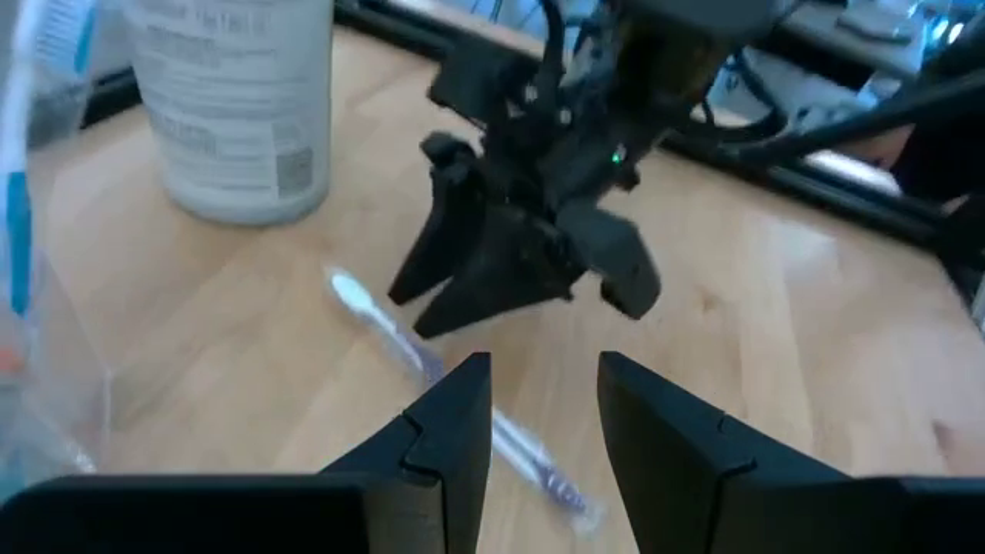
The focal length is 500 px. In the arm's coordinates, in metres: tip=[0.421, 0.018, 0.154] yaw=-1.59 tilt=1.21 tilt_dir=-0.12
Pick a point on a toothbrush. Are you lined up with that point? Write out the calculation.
Toothbrush: pixel (525, 453)
Where the gripper would land if lowered vertically: below the picture
Error right in the picture ~ 0.041 m
Error up in the picture ~ 0.063 m
Picture right, in the arm's axes = (cos(yaw), sin(yaw)) = (cos(-1.59), sin(-1.59)) = (-0.019, -1.000)
Picture up, in the arm's axes = (-sin(yaw), cos(yaw)) = (1.000, -0.019)
Move = error right * picture right + error up * picture up = 0.041 * (-0.019, -1.000) + 0.063 * (1.000, -0.019) = (0.062, -0.042) m
New position = tip + move = (0.421, 0.018) + (0.062, -0.042) = (0.483, -0.024) m
Length of the move = sqrt(0.062**2 + (-0.042)**2) = 0.075 m
Lined up (within 0.02 m)? 0.075 >= 0.02, so no
